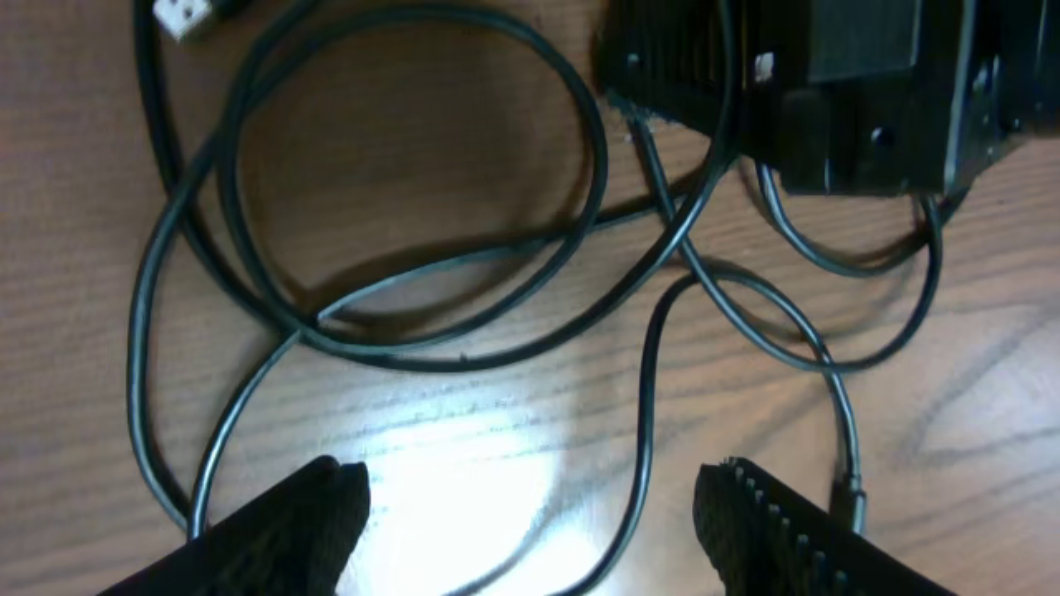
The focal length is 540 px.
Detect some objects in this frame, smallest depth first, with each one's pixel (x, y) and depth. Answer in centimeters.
black plastic device: [840, 96]; 8.4 cm
black cable: [151, 75]; 14.4 cm
black cable: [156, 474]; 15.5 cm
black cable: [332, 341]; 15.8 cm
black cable: [881, 260]; 21.2 cm
black cable: [848, 467]; 21.5 cm

